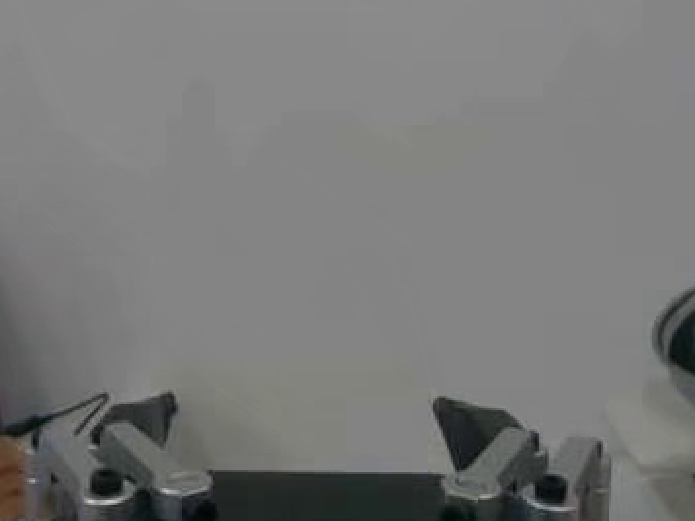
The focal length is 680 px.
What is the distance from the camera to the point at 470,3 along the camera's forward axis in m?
0.660

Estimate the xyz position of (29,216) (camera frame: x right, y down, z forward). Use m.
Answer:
(-0.371, -0.051, 0.752)

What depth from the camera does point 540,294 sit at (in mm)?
698

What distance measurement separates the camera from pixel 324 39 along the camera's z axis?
0.683 metres

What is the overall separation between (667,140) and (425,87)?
23.2cm

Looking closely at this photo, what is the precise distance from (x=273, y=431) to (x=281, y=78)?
0.384m

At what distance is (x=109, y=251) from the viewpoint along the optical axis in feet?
2.446

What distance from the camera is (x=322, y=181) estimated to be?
27.78 inches

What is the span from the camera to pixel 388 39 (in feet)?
2.216

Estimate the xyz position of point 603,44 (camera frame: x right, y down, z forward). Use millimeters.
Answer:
(239, -204, 652)

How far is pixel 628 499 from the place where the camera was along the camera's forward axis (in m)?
0.645

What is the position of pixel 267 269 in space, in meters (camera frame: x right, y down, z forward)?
(-0.088, 0.010, 0.727)

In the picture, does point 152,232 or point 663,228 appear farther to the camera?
point 152,232

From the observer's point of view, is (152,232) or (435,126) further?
(152,232)

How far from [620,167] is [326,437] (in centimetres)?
40.9

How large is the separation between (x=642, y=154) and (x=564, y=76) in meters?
0.104

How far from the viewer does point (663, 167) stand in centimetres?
66.5

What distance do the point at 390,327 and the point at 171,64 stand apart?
36.5cm

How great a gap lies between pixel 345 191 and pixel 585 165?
235mm

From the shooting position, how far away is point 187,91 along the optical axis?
0.708 m
